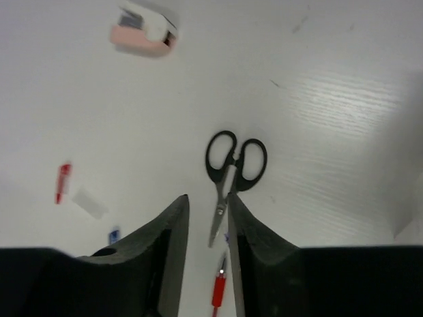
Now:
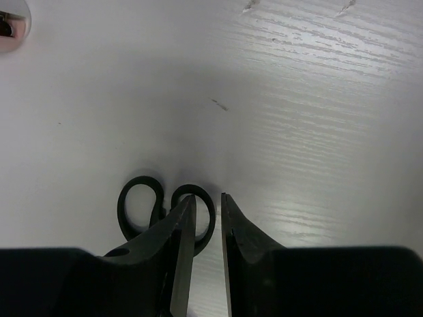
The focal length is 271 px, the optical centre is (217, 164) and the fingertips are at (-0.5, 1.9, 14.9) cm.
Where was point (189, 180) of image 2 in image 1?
[253, 135]
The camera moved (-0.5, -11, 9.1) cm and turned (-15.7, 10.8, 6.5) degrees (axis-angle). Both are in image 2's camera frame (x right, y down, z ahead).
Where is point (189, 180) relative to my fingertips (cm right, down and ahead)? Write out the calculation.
In image 1: (253, 135)
Lens distortion: small
Corrected for the turn = (253, 135) rotated by (15.7, -10.8, -6.5) degrees = (194, 55)
Parallax in y = 55 - 180 = -125 px
Pixels from centre = 55 - 164 = -109 px
Depth = (focal length * move down - pixels from centre * move ahead) / parallax = (271 * (-11) - (-109) * 9.1) / (-125) = (-2981 - (-991.9)) / (-125) = -1989.1 / (-125) = 15.9 cm
Right of the camera = (x - centre x) * depth / focal length = (189 - 217) * 15.9 / 271 = -1.6 cm
Down from the camera = (y - centre y) * depth / focal length = (180 - 164) * 15.9 / 271 = 0.9 cm
Offset = (right, down, depth) - fingertips = (-1.6, 0.9, 15.9) - (-0.5, 1.9, 14.9) = (-1.1, -1.0, 1.0) cm
Between the fingers? maybe
